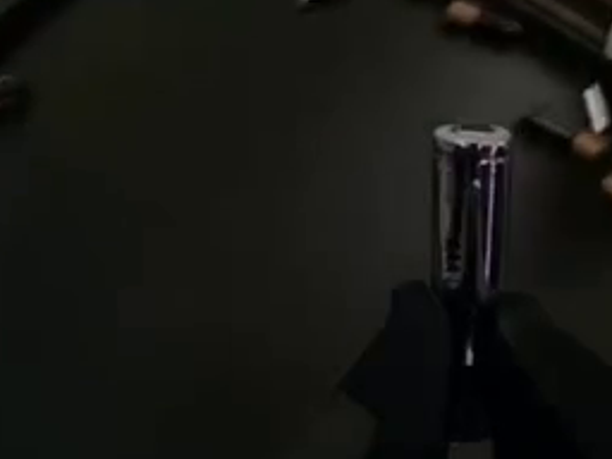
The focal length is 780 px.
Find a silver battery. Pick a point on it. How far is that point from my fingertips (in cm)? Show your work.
Where the fingertips would meet: at (462, 326), depth ≈ 11.0 cm
Silver battery: at (472, 147), depth ≈ 9.6 cm
Forward = object depth - fingertip depth = 9.6 - 11.0 = -1.4 cm
Right of the fingertips ≈ 0.0 cm
Down from the fingertips ≈ -2.5 cm
Distance = √(forward² + right² + down²) = √((-1.4)² + 0.0² + (-2.5)²) = 2.9 cm
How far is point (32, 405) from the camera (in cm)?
29.5
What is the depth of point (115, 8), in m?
0.41
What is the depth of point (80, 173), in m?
0.35
